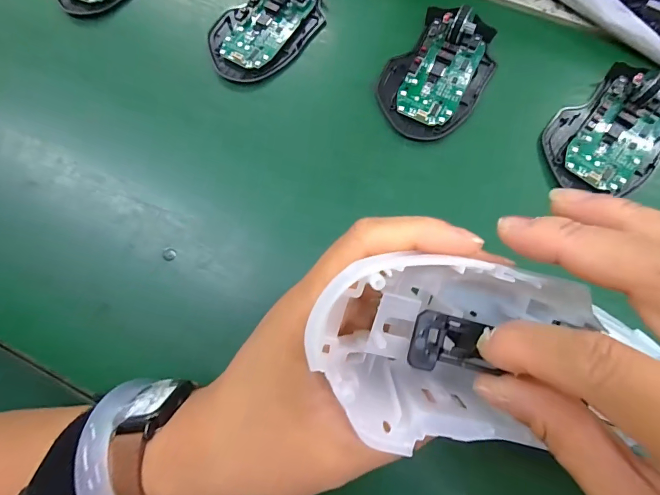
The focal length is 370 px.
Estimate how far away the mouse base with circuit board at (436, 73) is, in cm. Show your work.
Edges: (480, 17), (395, 131)
Actual span ≈ 10.7 cm
Apparent span = √((480 - 395)² + (131 - 17)²) = 142 px
Distance from the camera = focal length · actual span / apparent span = 370 · 10.7 / 142 = 27.9 cm
